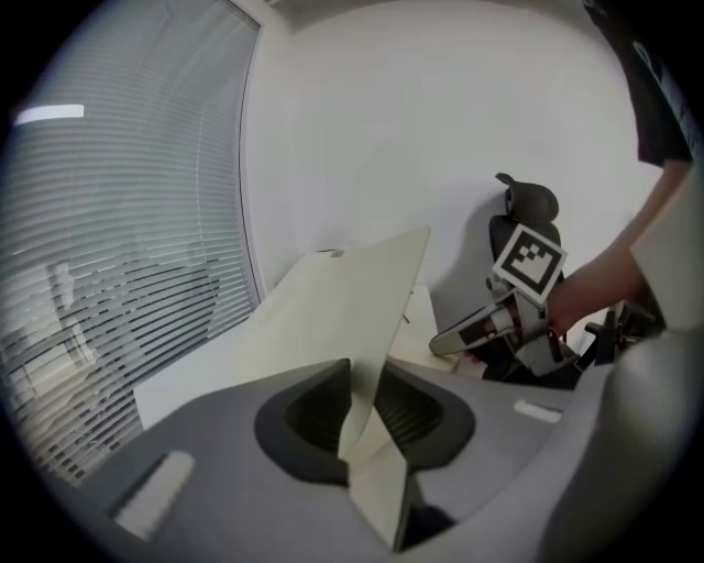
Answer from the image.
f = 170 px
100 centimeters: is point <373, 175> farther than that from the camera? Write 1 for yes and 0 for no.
0
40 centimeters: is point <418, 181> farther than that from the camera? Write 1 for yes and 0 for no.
1
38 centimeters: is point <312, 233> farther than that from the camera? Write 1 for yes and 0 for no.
1
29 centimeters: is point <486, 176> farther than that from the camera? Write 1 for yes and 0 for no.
1
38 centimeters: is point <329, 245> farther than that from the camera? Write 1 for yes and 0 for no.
1
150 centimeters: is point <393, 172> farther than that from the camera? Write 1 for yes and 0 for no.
0
